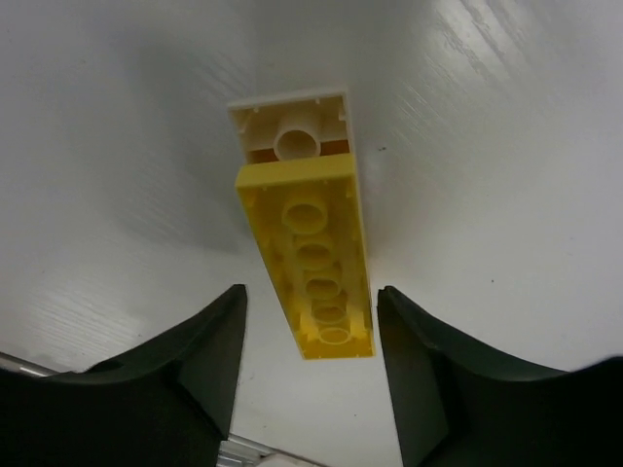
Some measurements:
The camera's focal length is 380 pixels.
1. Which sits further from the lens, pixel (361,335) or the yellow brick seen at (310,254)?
My answer is pixel (361,335).
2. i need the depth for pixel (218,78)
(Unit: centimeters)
11.4 centimeters, roughly.
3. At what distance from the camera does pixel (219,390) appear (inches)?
4.2 inches.
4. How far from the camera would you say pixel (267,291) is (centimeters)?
Pixel (267,291) sits about 18.1 centimeters away.
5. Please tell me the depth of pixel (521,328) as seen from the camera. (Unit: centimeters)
Approximately 19.2 centimeters.
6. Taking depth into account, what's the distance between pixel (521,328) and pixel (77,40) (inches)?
I'd say 8.5 inches.
